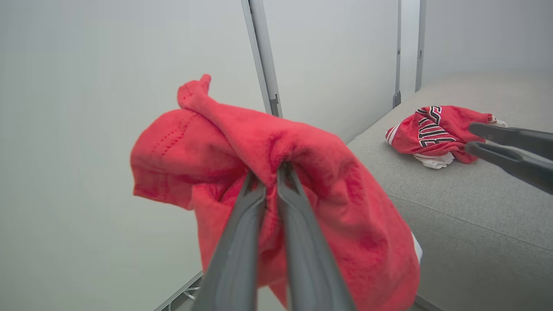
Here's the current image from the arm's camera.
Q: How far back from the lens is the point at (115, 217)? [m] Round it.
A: 0.47 m
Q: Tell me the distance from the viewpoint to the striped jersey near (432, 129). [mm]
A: 422 mm
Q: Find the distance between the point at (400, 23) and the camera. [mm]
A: 1292 mm
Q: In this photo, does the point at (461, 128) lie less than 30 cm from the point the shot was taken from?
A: no
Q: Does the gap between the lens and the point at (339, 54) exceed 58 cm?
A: yes
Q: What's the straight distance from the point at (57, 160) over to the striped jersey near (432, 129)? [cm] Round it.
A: 74 cm
